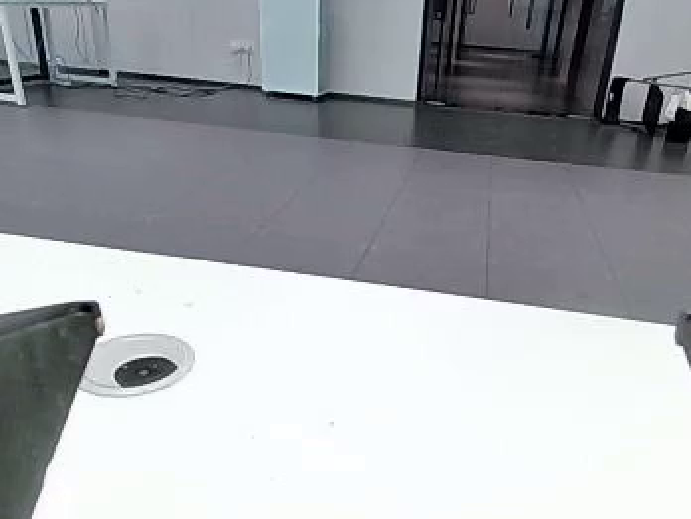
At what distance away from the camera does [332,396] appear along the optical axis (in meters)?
0.301

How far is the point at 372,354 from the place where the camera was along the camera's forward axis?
33.6 centimetres

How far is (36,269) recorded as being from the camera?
425 mm

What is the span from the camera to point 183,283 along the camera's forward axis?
1.355 ft

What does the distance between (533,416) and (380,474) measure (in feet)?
0.284

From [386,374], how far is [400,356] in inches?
0.72

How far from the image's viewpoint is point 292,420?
28.5cm

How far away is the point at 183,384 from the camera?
0.306 meters

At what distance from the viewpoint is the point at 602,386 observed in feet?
1.023

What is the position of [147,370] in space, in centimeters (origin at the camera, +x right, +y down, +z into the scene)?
(-10.0, 5.7, 31.5)

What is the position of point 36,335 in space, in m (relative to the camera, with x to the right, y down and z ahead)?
(-0.042, 0.010, 0.086)

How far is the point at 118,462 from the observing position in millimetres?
258

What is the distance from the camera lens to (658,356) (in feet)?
1.115

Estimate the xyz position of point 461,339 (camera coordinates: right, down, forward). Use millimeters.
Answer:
(70, 48, 353)

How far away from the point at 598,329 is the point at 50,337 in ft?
1.138
